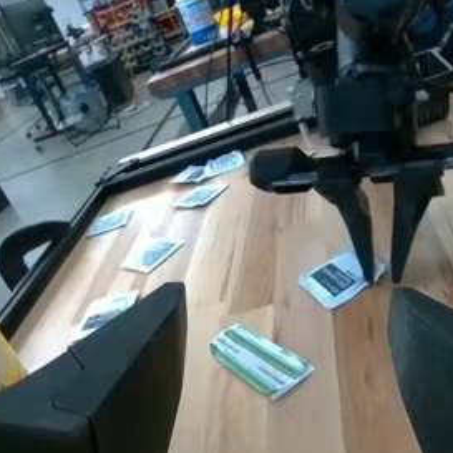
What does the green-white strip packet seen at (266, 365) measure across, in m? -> 0.03 m
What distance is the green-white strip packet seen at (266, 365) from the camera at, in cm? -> 36 cm
